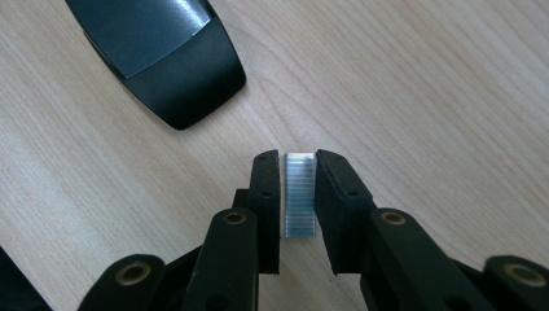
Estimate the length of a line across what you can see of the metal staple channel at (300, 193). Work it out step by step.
Physical size ≈ 3.2 cm
Edges: (300, 153), (300, 236)
Apparent size = 236 − 153 = 83 px
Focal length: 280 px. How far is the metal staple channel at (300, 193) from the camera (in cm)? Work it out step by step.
Depth = focal length × physical size ÷ apparent size = 280 × 3.2 ÷ 83 = 10.8 cm
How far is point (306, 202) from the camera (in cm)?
10.3
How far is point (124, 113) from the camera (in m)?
0.13
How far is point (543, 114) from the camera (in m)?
0.13
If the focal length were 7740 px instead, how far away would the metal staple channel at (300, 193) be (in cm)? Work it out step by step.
Depth = focal length × physical size ÷ apparent size = 7740 × 3.2 ÷ 83 = 298.4 cm
